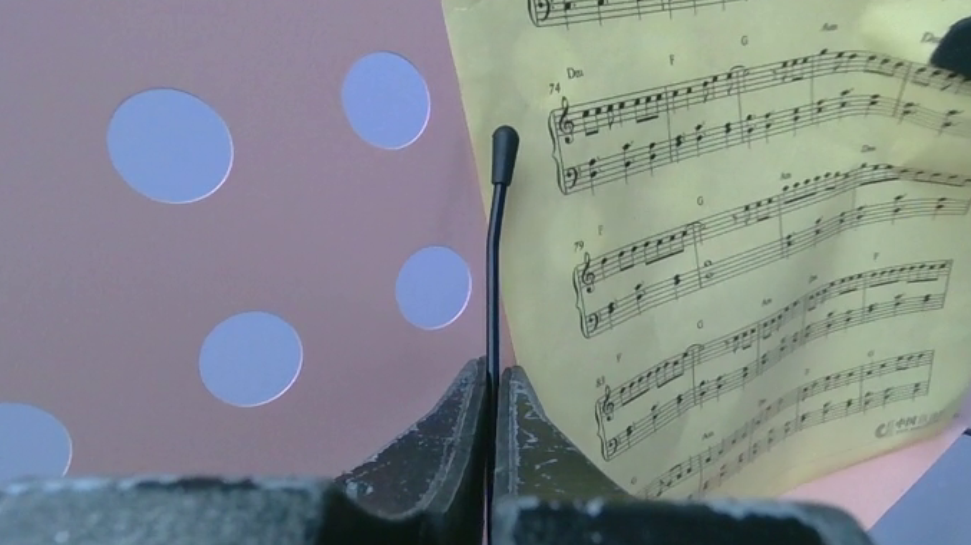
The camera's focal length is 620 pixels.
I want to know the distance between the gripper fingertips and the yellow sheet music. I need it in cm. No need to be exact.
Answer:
12
